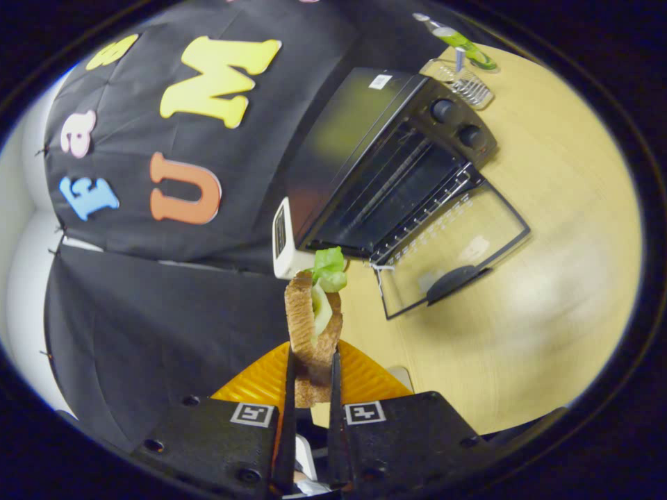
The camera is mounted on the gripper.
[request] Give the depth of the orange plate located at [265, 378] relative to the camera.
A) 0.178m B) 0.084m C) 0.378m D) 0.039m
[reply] B)
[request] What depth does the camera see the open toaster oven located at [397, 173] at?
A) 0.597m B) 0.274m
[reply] B)
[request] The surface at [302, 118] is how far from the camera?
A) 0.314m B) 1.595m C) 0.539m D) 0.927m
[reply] C)
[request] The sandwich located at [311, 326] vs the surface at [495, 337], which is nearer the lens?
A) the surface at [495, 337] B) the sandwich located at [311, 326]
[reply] B)
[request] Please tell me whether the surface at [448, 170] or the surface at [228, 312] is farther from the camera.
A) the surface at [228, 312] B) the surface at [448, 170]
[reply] A)
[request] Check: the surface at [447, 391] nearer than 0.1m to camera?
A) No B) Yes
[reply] A)
